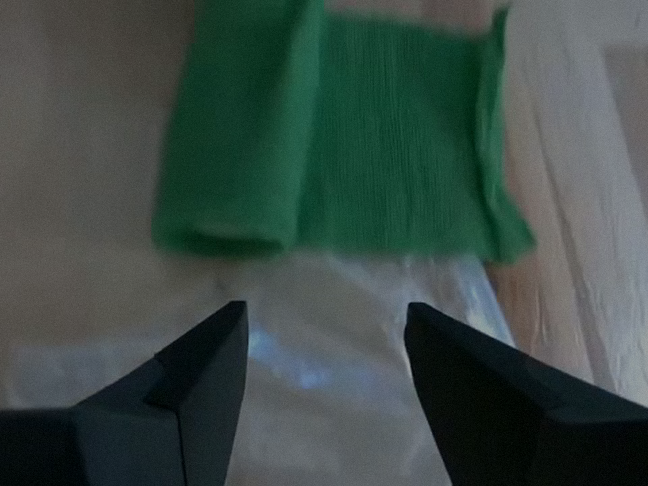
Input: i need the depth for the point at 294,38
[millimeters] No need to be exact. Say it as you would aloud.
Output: One hundred sixty millimetres.
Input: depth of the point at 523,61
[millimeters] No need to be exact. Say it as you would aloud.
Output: One hundred ninety-six millimetres.
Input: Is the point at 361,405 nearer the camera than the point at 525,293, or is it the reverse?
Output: The point at 361,405.
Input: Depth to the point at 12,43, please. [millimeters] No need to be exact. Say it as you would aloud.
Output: One hundred thirty-nine millimetres.
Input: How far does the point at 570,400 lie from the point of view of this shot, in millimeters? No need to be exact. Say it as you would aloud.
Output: Sixty-three millimetres.
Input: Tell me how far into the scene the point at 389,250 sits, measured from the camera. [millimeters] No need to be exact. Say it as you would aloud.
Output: One hundred sixty millimetres.
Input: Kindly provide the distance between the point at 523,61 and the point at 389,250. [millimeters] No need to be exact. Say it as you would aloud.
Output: One hundred nine millimetres.
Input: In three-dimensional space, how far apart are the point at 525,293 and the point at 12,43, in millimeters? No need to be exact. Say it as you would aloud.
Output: Two hundred four millimetres.
